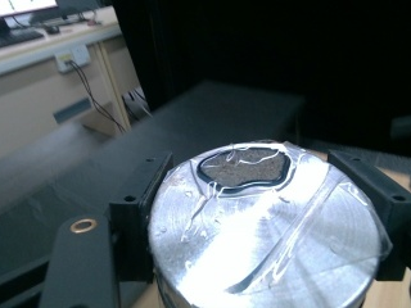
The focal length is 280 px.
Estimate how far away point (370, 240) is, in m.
0.070
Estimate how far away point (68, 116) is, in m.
1.492
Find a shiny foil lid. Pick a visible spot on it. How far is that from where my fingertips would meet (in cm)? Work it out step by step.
Where the fingertips would meet: pixel (243, 172), depth ≈ 11.4 cm
Shiny foil lid: pixel (258, 225), depth ≈ 7.2 cm
Forward = object depth - fingertip depth = 7.2 - 11.4 = -4.2 cm
Right of the fingertips ≈ 0.0 cm
Down from the fingertips ≈ 1.1 cm
Straight-line distance = sqrt(forward^2 + right^2 + down^2) = sqrt((-4.2)^2 + 0.0^2 + 1.1^2) = 4.3 cm
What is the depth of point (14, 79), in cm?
124.5
